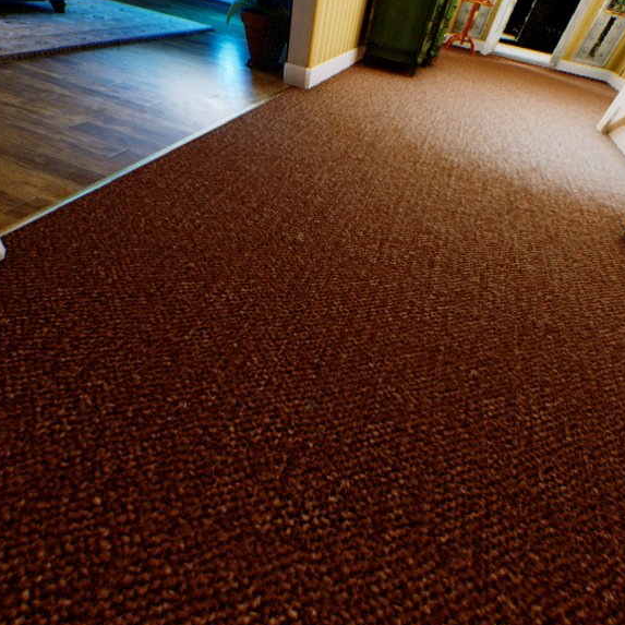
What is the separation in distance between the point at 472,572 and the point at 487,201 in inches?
79.1

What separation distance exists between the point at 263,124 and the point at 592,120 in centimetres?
424

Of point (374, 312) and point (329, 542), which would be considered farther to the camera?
point (374, 312)

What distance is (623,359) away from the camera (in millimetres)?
1367

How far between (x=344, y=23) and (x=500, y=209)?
2921 mm

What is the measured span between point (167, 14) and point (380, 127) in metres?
4.30

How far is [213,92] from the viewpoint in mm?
2822

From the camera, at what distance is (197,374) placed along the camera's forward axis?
1016 mm

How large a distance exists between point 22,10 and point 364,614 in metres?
5.75

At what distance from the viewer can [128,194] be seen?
5.25ft

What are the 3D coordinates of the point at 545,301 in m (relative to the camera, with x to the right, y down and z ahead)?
(1.01, -0.05, 1.55)

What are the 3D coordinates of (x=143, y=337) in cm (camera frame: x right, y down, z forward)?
(-53, 8, 107)

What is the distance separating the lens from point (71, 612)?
0.64m

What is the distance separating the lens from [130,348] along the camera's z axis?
1038 millimetres

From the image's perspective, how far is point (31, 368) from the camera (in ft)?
3.09

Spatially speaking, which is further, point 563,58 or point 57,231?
point 563,58

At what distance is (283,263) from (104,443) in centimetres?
88

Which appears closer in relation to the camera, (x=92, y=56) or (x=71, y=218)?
(x=71, y=218)

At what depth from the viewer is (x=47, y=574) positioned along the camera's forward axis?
0.66 metres

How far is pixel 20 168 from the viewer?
161 centimetres

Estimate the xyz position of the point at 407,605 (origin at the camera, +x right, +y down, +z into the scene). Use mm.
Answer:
(194, 605, 729)

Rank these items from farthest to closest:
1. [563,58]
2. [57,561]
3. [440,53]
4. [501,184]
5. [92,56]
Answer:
[563,58] → [440,53] → [92,56] → [501,184] → [57,561]

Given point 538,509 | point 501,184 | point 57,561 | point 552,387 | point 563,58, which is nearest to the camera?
point 57,561
